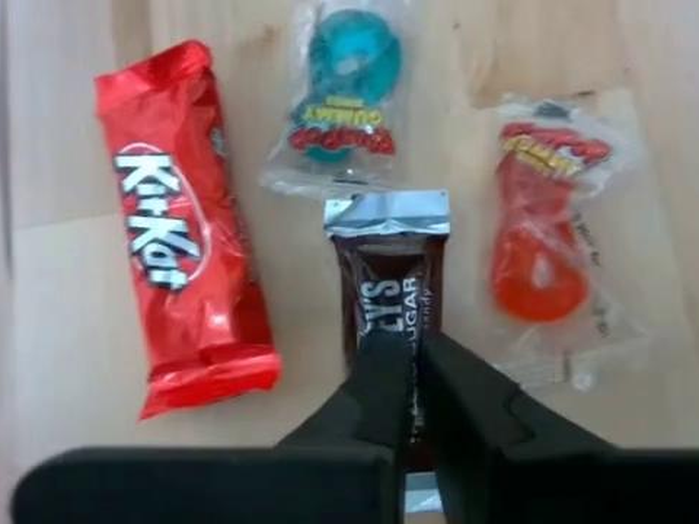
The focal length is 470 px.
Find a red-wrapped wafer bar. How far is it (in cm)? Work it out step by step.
Position in the image: (184, 220)
Opposite edges: (136, 63), (214, 400)
Size in the image = √((214 - 136)² + (400 - 63)²) = 346 px
Physical size ≈ 8.7 cm
Depth = focal length × physical size / size in the image = 470 × 8.7 / 346 = 11.8 cm
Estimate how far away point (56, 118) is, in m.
0.134
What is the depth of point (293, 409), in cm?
11.8
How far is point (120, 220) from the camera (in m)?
0.128
